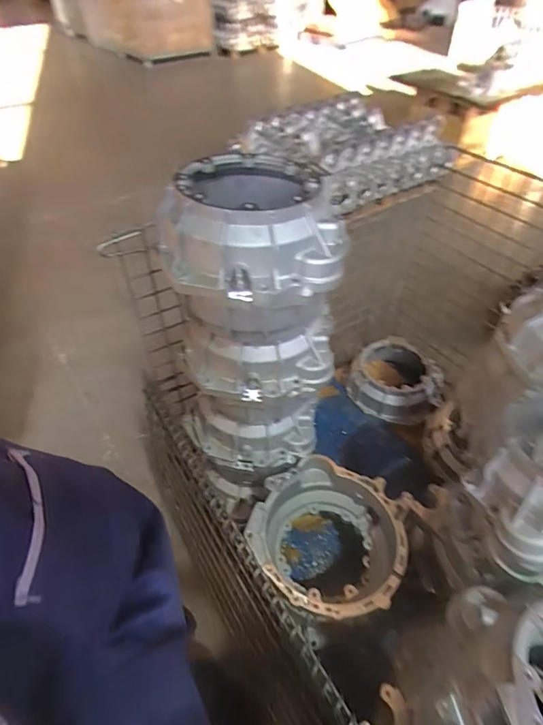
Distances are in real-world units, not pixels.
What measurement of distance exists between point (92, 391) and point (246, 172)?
1.344 m

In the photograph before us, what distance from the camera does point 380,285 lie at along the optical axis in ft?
4.573

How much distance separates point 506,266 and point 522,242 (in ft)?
0.276

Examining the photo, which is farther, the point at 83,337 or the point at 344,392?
the point at 83,337

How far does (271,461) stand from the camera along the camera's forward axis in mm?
1019

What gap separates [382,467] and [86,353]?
1.351 metres

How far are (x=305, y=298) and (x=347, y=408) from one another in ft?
2.866

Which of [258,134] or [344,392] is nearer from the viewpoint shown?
[344,392]

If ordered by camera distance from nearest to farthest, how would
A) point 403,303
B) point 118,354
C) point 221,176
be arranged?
point 221,176
point 403,303
point 118,354

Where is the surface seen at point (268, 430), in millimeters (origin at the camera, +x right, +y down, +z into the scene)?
(-7, 160, 980)

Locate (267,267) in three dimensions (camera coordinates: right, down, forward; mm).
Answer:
(-7, -146, 642)

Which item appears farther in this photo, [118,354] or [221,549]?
[118,354]

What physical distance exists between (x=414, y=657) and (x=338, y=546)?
34.2 centimetres

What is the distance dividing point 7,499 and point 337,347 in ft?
4.703

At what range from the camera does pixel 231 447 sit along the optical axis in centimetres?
99.7

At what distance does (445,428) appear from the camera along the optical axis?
118.2 centimetres

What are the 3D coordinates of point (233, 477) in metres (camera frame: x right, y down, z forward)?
(-0.105, 0.314, 1.139)

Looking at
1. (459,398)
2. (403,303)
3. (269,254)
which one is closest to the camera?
(269,254)

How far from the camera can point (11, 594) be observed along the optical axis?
15.3cm

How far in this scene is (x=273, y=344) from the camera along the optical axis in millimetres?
799

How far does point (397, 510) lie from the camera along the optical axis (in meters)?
0.950

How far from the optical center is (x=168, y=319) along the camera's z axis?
1014 mm

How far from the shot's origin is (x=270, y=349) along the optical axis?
80.4cm
